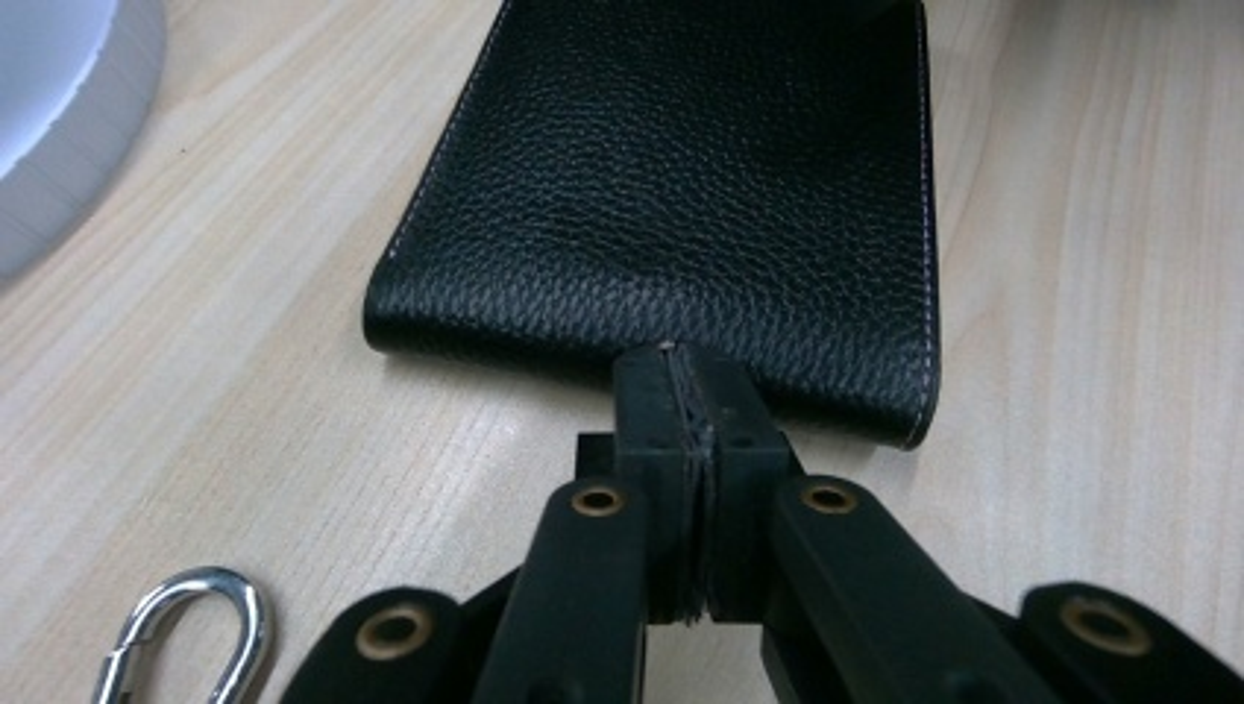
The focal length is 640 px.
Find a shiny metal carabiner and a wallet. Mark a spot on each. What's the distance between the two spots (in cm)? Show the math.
Shiny metal carabiner: pixel (203, 579), depth ≈ 10.3 cm
Wallet: pixel (676, 189), depth ≈ 12.1 cm
Difference across the image ≈ 10.4 cm
Depth difference = 12.1 - 10.3 = 1.8 cm
Straight-line distance = √(difference across the image² + depth difference²) = √(10.4² + 1.8²) = 10.6 cm
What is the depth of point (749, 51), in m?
0.14
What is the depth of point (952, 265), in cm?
12.9
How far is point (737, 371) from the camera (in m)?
0.09
